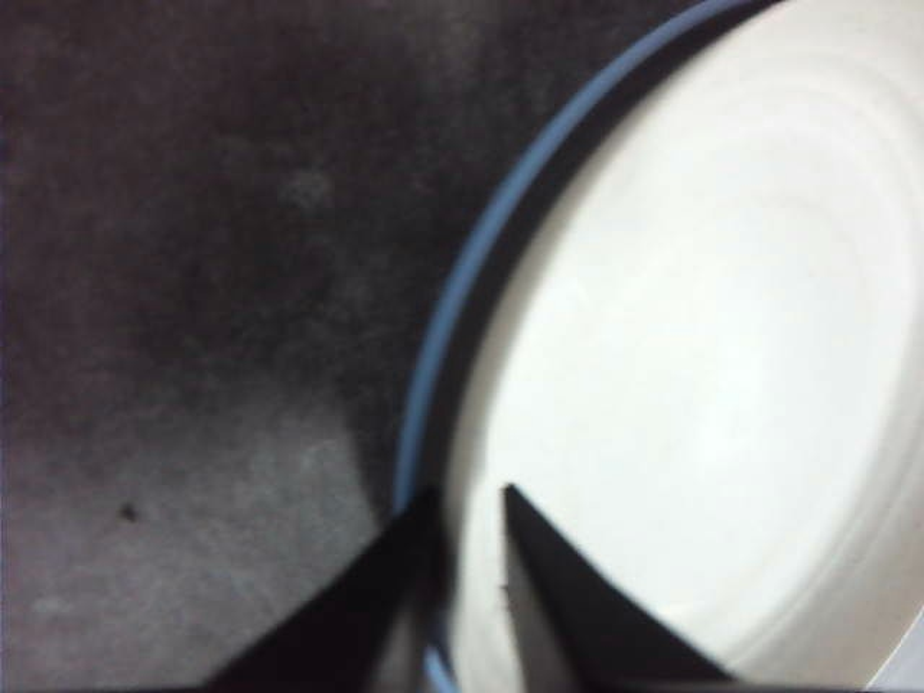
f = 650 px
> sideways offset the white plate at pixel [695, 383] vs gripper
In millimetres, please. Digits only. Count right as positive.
+50
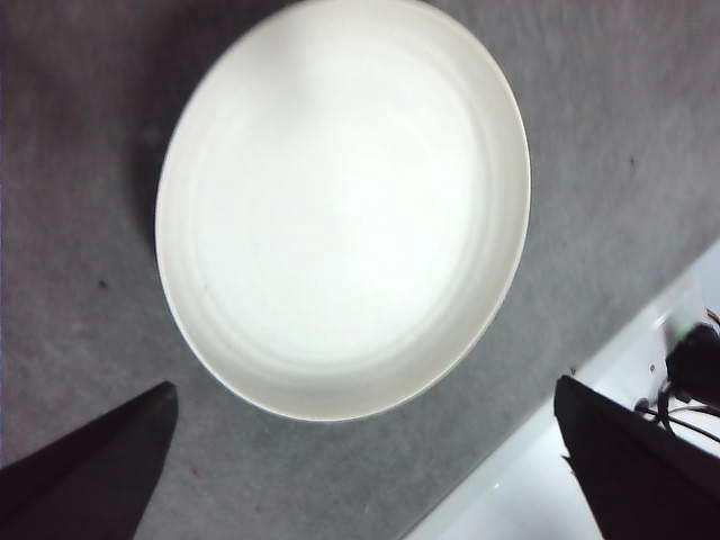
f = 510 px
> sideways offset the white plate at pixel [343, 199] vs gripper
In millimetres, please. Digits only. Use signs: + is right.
-14
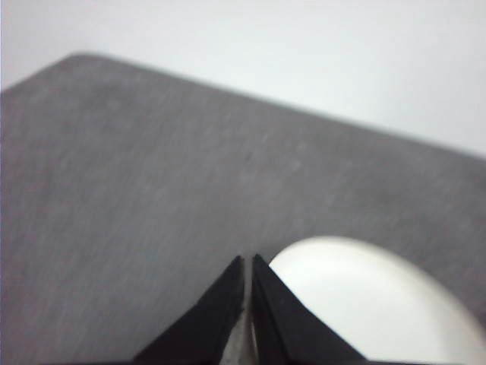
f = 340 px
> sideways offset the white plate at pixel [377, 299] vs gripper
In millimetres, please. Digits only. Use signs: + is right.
+125
